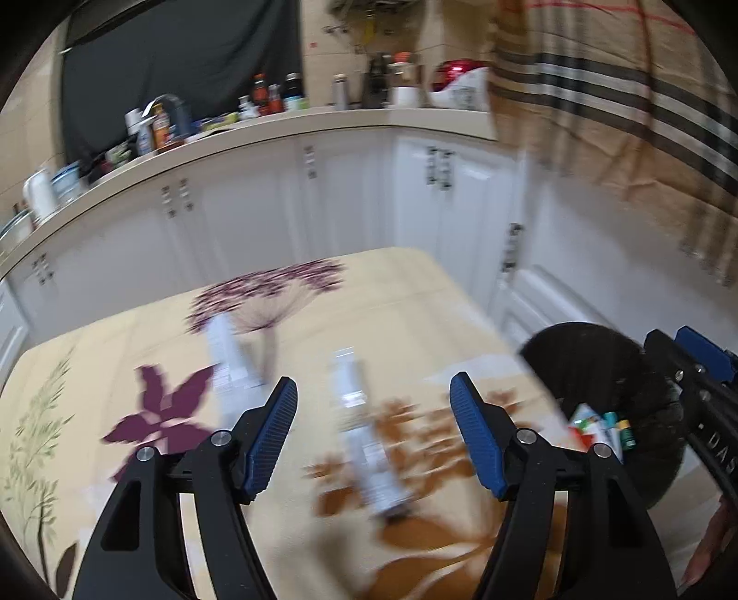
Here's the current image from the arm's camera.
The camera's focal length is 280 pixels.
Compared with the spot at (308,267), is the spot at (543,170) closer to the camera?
no

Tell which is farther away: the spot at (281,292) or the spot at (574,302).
the spot at (574,302)

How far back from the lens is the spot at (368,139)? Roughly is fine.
87 centimeters

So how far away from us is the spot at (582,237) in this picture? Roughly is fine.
38 centimeters

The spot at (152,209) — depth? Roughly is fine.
70 centimeters

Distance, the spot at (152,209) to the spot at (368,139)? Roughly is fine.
80 centimeters

